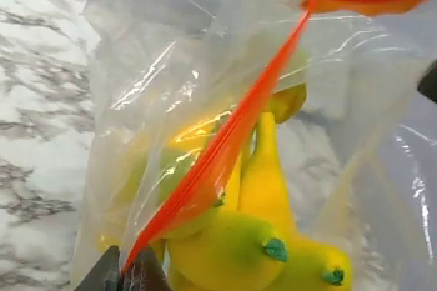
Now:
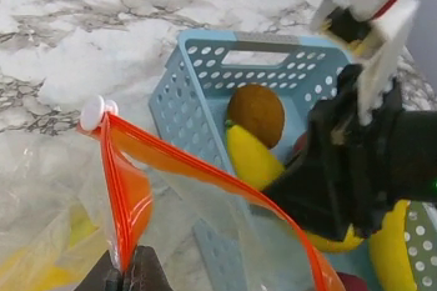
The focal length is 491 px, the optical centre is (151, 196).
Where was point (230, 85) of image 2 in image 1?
hidden
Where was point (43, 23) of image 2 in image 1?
[42, 118]
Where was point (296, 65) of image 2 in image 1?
hidden
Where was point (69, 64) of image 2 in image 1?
[58, 157]
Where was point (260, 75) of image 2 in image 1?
hidden
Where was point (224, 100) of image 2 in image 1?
hidden
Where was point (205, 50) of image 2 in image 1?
hidden
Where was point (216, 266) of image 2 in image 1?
out of view
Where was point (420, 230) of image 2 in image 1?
out of view
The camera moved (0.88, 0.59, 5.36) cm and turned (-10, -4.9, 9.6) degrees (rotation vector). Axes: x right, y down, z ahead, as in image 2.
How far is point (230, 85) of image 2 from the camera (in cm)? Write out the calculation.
Same point in image 1: hidden, so can't triangulate
Depth ≈ 48.6 cm
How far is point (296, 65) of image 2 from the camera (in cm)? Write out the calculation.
Same point in image 1: hidden, so can't triangulate
Depth ≈ 50.1 cm
